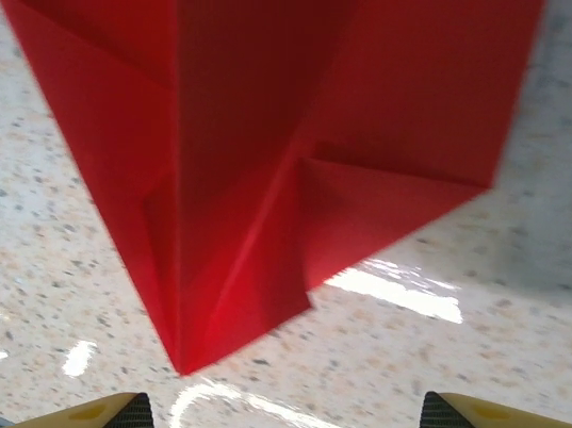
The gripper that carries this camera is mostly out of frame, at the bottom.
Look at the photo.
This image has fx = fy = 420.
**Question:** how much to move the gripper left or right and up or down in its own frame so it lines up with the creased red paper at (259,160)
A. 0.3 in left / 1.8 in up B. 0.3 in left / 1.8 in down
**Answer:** A

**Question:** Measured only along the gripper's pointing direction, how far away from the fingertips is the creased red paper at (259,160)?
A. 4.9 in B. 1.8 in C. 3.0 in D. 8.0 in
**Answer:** B

